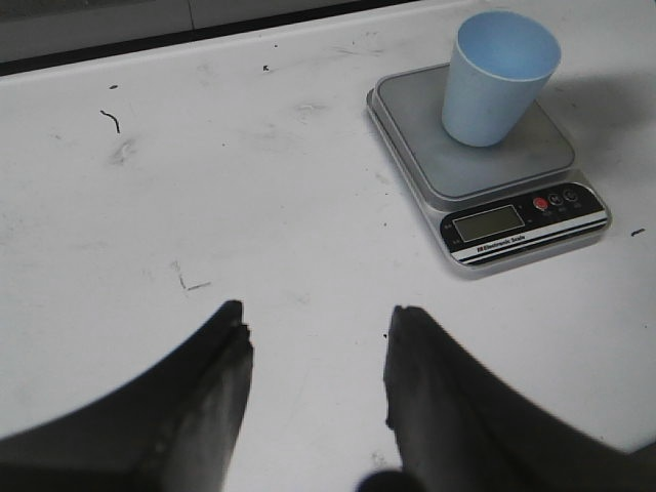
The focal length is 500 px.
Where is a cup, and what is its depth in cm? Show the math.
Pixel: (506, 55)
Endpoints: (453, 51), (530, 104)
Apparent size = √((530 - 453)² + (104 - 51)²) = 93 px
Actual size ≈ 6.9 cm
Distance = focal length × actual size / apparent size = 500 × 6.9 / 93 = 37.1 cm
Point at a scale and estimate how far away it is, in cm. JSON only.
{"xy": [504, 205], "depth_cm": 40.6}
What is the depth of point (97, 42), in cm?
50.2
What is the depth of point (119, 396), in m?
0.076
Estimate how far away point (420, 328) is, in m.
0.104
